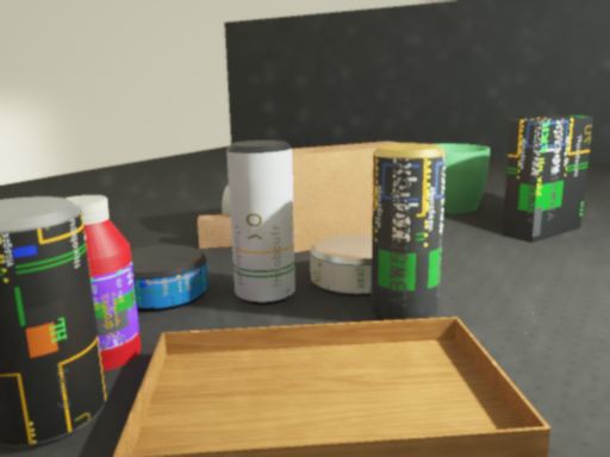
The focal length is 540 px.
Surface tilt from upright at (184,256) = 90°
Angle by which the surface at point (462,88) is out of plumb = 0°
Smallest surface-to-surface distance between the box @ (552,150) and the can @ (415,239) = 23 centimetres
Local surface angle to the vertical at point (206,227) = 0°
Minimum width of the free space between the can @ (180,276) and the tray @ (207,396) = 8 centimetres
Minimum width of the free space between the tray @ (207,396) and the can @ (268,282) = 8 centimetres
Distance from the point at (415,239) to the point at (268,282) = 13 centimetres
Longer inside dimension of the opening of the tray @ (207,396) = 20 centimetres
